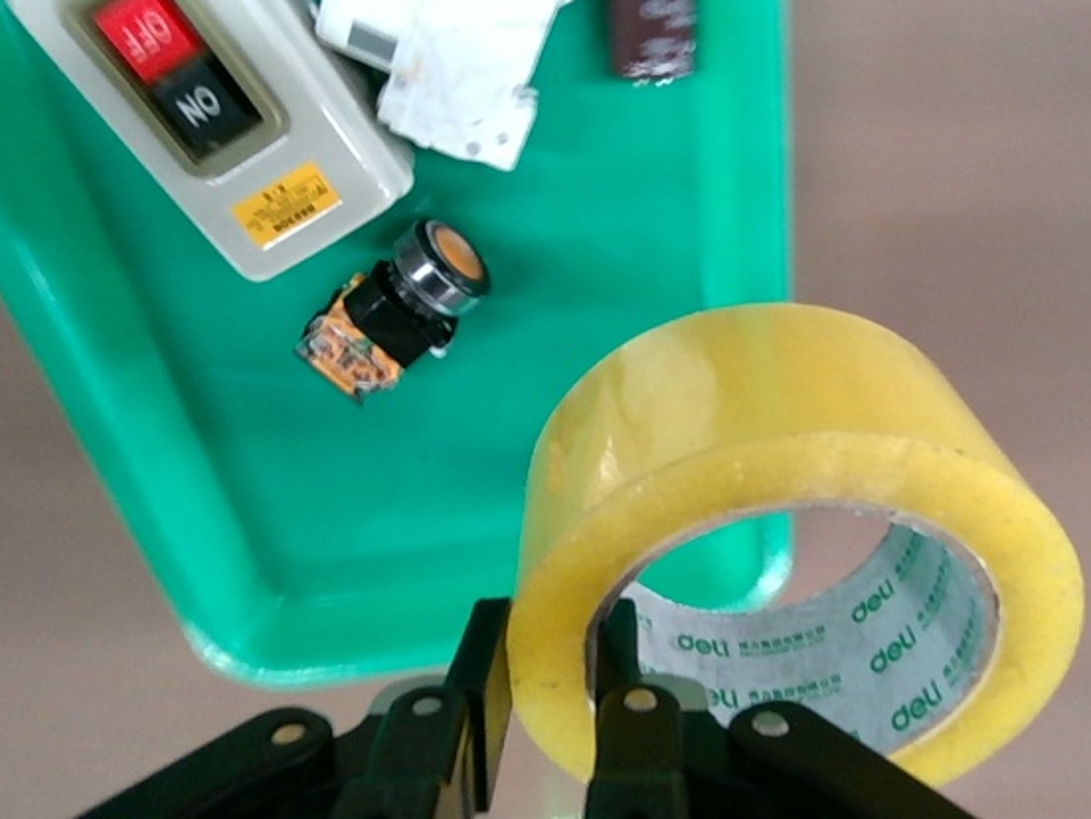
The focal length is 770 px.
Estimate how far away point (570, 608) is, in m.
0.14
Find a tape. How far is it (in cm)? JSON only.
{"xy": [744, 412], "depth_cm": 12.8}
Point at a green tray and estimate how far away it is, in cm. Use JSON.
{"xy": [323, 537], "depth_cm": 34.4}
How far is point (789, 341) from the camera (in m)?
0.14
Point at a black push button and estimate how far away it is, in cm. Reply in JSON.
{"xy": [208, 111], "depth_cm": 20.7}
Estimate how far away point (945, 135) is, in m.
0.28
